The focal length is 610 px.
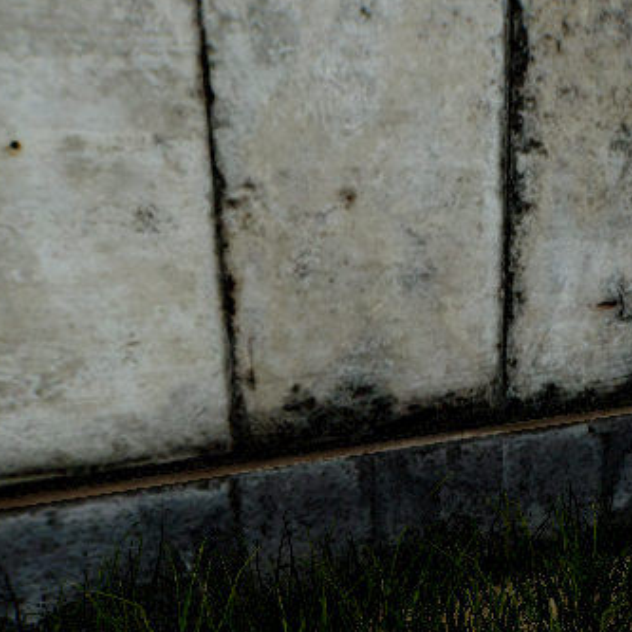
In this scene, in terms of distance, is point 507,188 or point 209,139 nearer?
point 209,139

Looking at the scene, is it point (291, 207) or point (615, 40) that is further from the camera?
point (615, 40)

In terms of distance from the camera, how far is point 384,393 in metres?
2.63

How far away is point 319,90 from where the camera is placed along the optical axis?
2411 mm

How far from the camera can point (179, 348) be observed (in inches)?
94.9

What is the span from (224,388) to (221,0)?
140 cm

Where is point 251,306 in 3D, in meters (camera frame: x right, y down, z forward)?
(-0.24, -0.03, 2.45)

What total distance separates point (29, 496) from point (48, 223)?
1004mm

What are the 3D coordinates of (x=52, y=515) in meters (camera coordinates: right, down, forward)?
(-0.97, 0.76, 2.34)

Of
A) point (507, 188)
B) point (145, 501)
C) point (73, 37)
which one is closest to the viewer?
point (73, 37)

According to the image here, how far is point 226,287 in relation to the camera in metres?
2.42

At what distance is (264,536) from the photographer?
2.54 metres

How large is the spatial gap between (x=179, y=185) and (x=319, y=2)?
849mm

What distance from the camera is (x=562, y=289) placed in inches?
109

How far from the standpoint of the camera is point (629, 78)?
271 centimetres

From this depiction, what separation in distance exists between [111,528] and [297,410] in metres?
0.85

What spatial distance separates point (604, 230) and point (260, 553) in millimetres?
2147

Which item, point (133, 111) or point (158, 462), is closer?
point (133, 111)

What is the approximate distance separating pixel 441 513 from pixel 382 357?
0.81 meters

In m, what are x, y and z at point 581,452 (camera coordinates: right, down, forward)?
(1.34, 0.69, 2.87)

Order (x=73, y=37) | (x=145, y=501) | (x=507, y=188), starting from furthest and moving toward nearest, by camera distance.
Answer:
(x=507, y=188) > (x=145, y=501) > (x=73, y=37)

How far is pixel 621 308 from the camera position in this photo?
9.39 ft

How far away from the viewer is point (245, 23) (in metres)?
2.33
